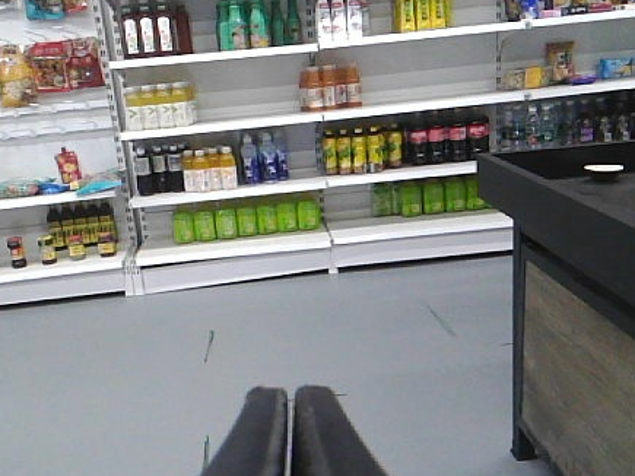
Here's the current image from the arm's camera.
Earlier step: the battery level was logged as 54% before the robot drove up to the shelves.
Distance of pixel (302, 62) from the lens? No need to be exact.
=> 3.5 m
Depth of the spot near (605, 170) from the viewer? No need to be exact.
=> 1.6 m
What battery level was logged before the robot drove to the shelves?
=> 54%
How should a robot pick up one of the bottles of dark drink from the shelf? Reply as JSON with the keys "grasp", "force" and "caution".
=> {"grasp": "close the fingers around the middle of the bottle from the front", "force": "firm enough not to slip, but gentle enough not to crush it", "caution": "keep it upright and avoid knocking the bottles beside it"}
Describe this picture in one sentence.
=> A dark gripper points across a grey floor towards white store shelves stocked with colourful bottles and packages, with a dark-topped counter on the right.
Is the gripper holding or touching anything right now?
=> No, nothing.
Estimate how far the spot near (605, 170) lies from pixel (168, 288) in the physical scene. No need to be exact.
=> 2.2 m
